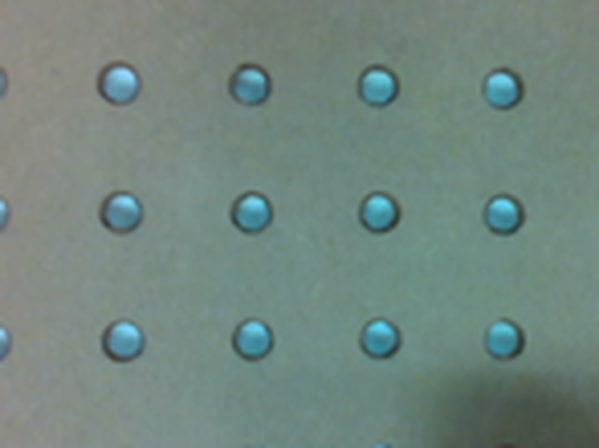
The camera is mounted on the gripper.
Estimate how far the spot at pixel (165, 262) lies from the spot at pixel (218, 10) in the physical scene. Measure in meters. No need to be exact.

Close to 0.05 metres.

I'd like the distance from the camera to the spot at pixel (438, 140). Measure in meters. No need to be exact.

Estimated at 0.25 metres.

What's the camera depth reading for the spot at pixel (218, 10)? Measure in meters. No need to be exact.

Around 0.25 metres.

